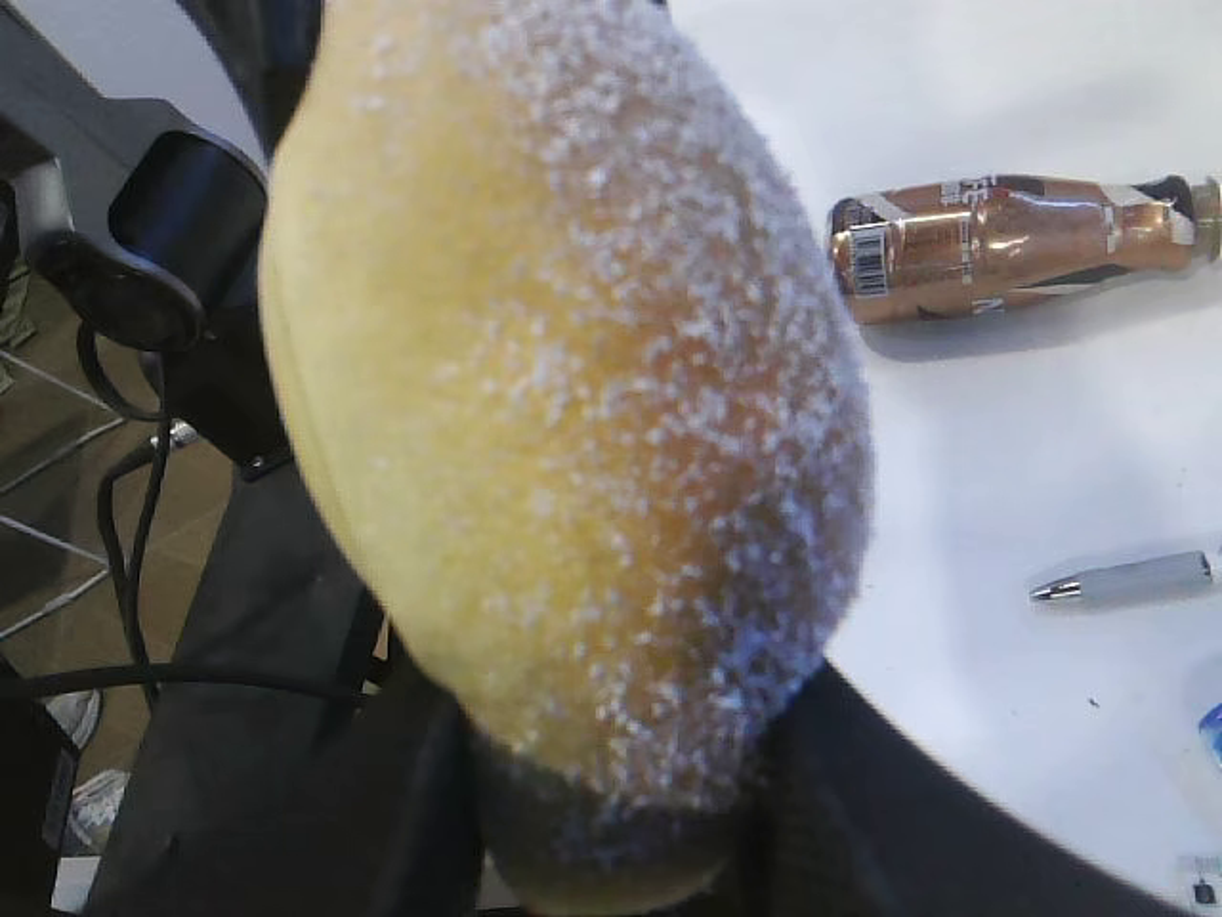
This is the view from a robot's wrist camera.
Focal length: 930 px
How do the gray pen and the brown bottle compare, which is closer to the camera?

The gray pen

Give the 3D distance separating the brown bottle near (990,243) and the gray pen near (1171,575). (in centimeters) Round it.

14 centimetres

